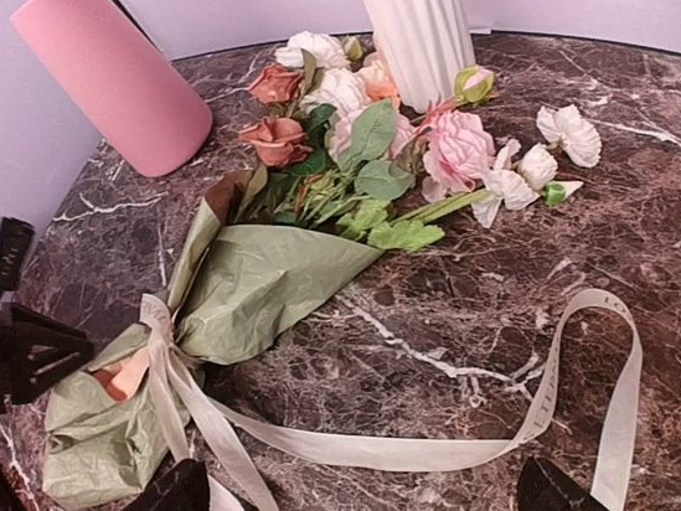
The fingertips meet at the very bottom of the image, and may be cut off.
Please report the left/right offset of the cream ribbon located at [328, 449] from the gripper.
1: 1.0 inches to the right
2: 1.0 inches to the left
2: 1.0 inches to the left
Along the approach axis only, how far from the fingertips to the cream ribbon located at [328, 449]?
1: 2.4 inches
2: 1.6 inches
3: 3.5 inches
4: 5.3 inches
4: 5.3 inches
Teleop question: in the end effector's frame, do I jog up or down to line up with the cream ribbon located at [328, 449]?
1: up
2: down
2: down
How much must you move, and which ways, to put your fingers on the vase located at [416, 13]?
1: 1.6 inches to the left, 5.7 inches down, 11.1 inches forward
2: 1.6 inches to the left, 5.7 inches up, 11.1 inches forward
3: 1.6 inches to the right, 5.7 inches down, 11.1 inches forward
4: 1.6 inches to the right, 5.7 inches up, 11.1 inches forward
4: 1.6 inches to the right, 5.7 inches up, 11.1 inches forward
